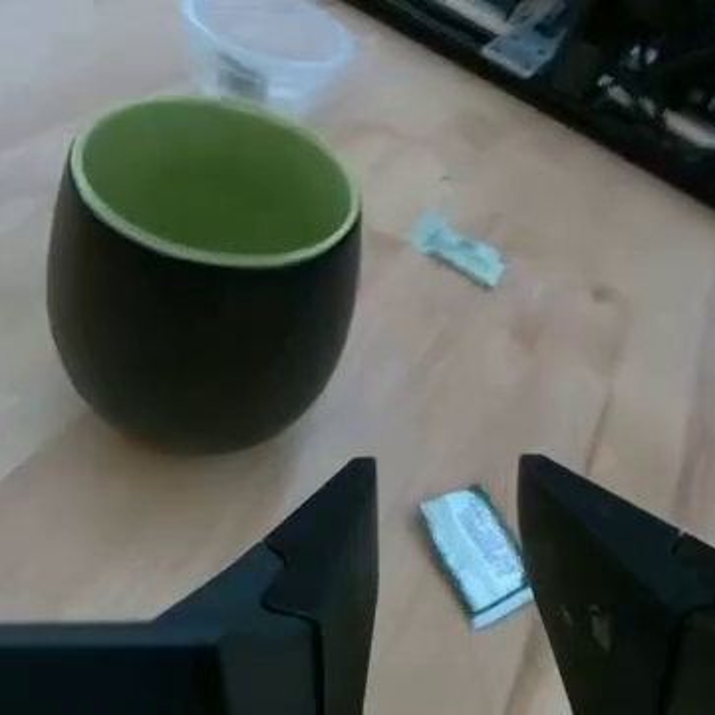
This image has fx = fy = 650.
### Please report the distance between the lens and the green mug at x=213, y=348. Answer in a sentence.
From the viewpoint of this photo, the green mug at x=213, y=348 is 18.5 cm away.

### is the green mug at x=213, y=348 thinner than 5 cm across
no

